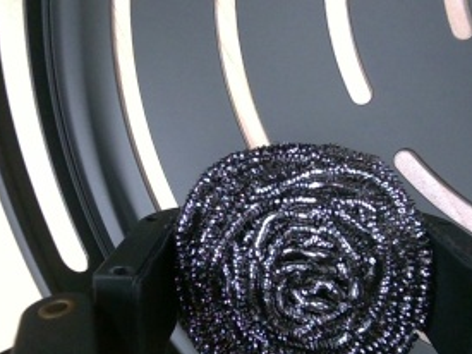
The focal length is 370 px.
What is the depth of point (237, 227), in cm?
6.7
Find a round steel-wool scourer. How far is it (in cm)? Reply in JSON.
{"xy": [304, 258], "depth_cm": 6.5}
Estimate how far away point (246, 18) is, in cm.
13.8
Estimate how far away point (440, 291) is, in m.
0.075
